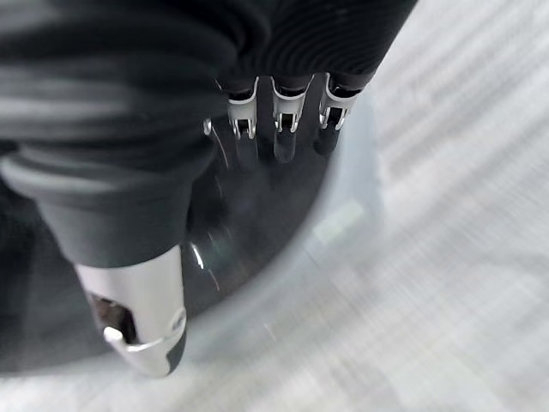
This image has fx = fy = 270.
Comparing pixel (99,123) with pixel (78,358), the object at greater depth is pixel (78,358).
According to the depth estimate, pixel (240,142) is 0.183 metres from the camera.
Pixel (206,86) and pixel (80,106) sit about 0.022 metres from each other.
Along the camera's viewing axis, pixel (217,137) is 0.191 metres out.
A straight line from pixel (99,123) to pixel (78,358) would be 0.217 metres long.
